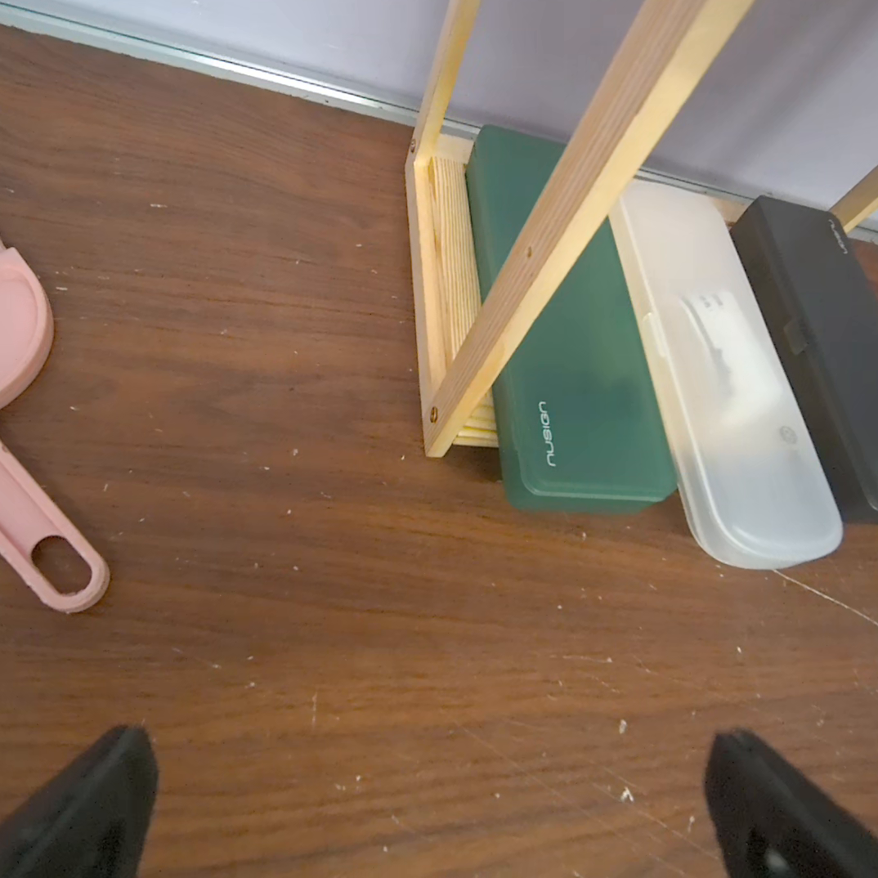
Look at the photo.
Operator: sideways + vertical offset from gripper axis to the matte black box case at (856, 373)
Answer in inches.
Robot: 9.2 in to the right and 1.0 in down
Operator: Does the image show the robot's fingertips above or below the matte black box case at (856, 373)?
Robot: below
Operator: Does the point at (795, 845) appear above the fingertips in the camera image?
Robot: no
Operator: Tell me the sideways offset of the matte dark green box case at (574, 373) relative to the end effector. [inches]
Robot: 2.4 in to the right
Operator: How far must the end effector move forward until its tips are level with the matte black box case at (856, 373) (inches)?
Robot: 8.6 in
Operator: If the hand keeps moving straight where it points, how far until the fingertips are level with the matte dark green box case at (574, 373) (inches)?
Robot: 6.4 in
